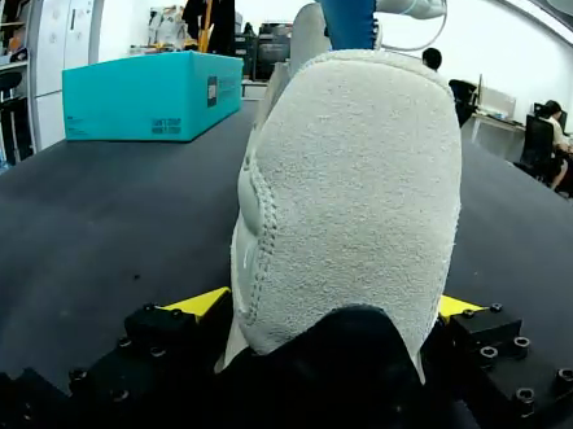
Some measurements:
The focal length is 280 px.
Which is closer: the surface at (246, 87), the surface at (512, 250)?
surface at (512, 250)
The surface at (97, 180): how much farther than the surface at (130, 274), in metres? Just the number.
0.112
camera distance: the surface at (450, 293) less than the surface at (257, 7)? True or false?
true
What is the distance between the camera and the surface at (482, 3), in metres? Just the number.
1.983
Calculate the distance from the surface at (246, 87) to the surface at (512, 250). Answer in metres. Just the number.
3.100
